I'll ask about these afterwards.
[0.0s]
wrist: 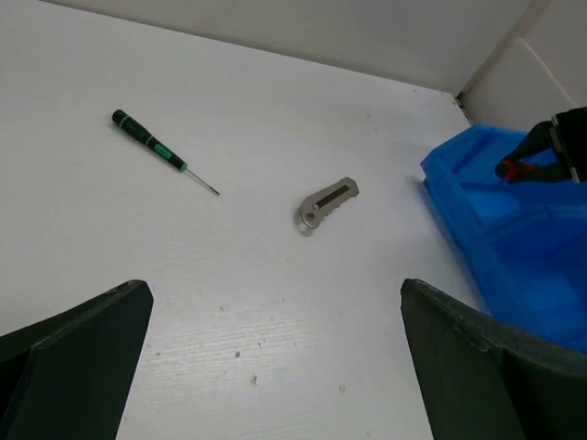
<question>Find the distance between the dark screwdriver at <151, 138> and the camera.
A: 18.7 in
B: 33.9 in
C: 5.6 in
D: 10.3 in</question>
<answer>A</answer>
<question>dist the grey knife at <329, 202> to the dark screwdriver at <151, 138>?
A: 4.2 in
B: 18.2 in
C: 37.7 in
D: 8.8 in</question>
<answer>D</answer>
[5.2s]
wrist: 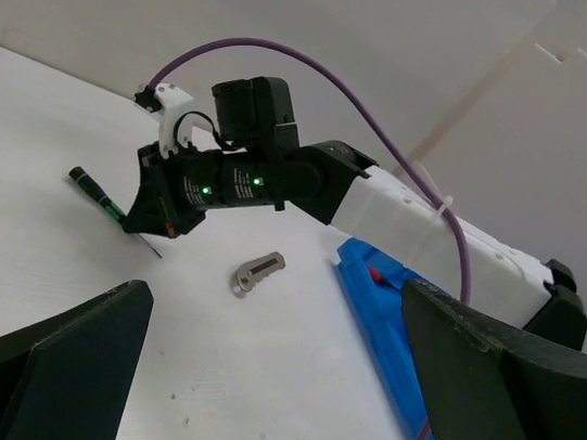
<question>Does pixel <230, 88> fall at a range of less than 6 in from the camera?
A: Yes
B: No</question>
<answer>B</answer>
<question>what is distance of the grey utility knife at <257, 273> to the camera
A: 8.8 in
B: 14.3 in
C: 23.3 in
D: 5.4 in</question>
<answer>C</answer>
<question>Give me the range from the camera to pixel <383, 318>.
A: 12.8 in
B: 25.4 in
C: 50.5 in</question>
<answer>B</answer>
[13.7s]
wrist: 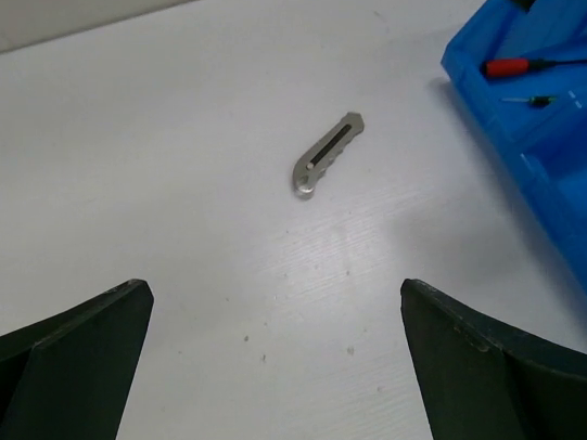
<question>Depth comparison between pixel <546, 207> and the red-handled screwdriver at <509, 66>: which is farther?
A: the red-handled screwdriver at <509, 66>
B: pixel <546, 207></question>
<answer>A</answer>
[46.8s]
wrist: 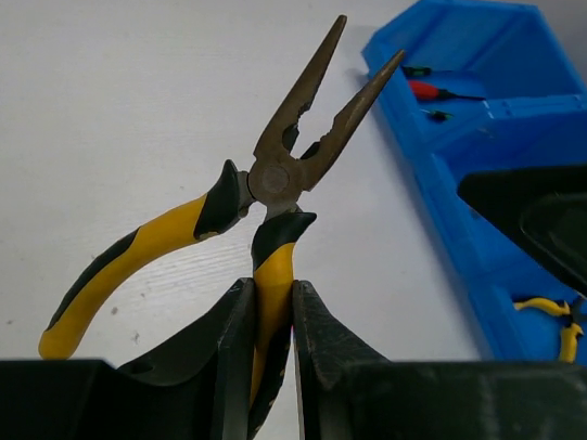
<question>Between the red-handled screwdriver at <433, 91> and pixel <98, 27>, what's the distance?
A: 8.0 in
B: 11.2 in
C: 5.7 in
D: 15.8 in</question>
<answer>D</answer>
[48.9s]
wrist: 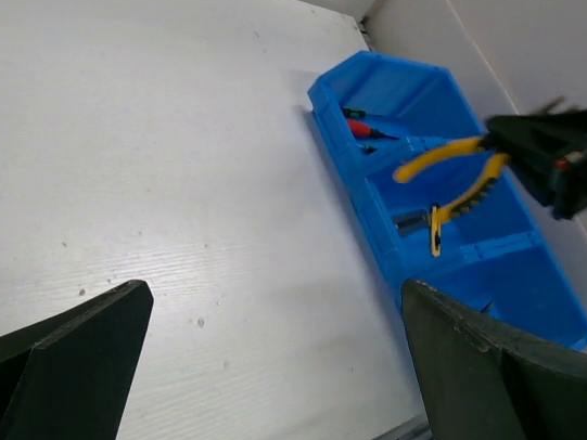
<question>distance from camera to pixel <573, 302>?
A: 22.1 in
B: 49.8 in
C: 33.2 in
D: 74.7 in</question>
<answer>A</answer>
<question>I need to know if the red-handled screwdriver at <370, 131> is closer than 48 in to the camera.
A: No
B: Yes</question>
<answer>B</answer>
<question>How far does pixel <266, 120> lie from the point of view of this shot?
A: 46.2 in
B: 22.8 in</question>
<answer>B</answer>
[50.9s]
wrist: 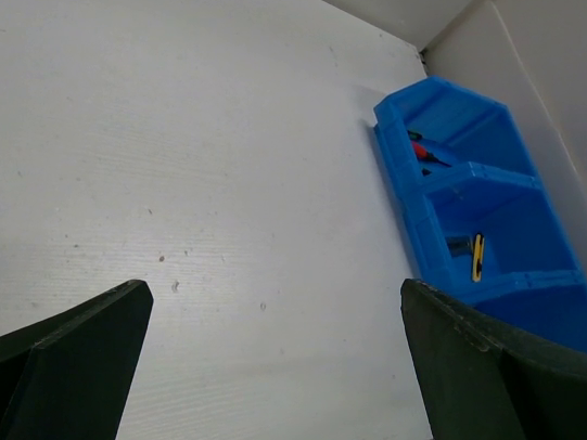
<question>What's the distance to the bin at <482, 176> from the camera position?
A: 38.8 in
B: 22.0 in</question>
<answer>B</answer>
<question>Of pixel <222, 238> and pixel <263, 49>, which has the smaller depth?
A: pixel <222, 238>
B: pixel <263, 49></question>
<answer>A</answer>
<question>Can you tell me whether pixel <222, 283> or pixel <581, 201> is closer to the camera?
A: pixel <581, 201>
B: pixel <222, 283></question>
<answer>B</answer>
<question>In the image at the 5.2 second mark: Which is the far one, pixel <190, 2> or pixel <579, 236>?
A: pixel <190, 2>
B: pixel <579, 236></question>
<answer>B</answer>
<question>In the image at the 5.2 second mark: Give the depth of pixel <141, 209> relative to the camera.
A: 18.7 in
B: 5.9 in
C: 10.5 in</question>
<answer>A</answer>
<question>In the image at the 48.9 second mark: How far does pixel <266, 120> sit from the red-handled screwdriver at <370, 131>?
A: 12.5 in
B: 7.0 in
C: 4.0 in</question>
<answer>B</answer>
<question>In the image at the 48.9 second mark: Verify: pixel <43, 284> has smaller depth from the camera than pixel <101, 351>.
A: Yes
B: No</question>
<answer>B</answer>
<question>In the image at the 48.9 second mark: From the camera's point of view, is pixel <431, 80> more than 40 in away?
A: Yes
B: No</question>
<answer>B</answer>
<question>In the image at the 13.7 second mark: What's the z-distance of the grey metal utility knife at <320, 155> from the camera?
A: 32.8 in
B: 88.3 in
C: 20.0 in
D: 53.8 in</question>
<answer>C</answer>
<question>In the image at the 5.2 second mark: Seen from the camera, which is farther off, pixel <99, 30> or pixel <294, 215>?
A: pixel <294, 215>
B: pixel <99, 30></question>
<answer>A</answer>
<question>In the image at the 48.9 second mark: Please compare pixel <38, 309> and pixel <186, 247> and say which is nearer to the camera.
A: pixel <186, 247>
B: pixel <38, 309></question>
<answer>B</answer>
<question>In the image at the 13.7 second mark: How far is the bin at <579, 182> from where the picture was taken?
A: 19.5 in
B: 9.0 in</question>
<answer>A</answer>
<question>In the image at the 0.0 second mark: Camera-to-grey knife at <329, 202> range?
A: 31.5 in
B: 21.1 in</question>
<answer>B</answer>
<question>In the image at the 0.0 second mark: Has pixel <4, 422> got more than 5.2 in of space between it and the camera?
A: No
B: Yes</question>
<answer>A</answer>
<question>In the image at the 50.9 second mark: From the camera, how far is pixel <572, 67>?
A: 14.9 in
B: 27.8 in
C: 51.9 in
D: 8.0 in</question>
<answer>B</answer>
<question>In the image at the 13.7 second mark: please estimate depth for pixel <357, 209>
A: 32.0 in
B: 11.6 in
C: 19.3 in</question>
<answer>C</answer>
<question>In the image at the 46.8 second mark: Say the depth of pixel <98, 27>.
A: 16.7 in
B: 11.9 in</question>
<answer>A</answer>
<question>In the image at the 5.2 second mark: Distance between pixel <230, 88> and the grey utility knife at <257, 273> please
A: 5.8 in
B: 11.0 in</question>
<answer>B</answer>
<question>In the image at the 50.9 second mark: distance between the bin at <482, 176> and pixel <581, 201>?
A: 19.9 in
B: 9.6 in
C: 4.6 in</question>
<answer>B</answer>
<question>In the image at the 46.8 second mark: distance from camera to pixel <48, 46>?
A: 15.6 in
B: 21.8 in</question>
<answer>A</answer>
